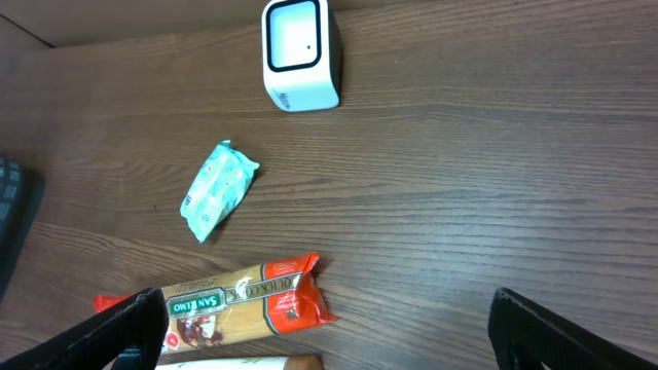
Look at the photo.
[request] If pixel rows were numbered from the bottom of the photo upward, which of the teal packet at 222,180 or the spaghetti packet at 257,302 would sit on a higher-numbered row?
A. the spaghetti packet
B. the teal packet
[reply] B. the teal packet
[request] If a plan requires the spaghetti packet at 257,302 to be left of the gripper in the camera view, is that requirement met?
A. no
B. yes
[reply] B. yes
